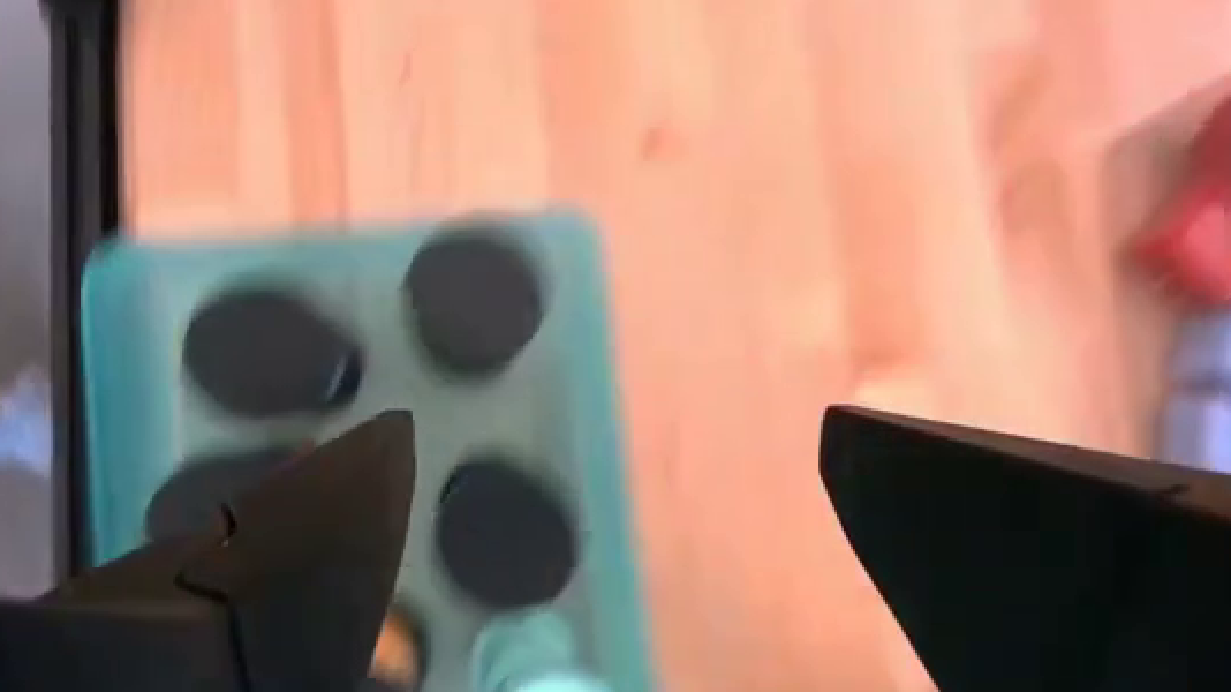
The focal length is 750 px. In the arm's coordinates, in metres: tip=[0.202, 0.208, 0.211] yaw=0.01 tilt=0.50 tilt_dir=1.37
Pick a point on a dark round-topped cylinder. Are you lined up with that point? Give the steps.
Dark round-topped cylinder: at (270, 356)
Spot straight below the gripper: (521, 422)
Gap right in the picture ≈ -0.084 m
Gap up in the picture ≈ 0.021 m
Picture right, in the arm's axes = (cos(yaw), sin(yaw)) = (cos(0.01), sin(0.01)) = (1.000, 0.010)
Picture up, in the arm's axes = (-sin(yaw), cos(yaw)) = (-0.010, 1.000)
Move = gap right * picture right + gap up * picture up = -0.084 * (1.000, 0.010) + 0.021 * (-0.010, 1.000) = (-0.084, 0.020) m
New position = tip + move = (0.202, 0.208) + (-0.084, 0.020) = (0.118, 0.228) m
Distance to move = sqrt((-0.084)^2 + 0.020^2) = 0.086 m
Lined up (within 0.02 m)? 0.086 >= 0.02, so no
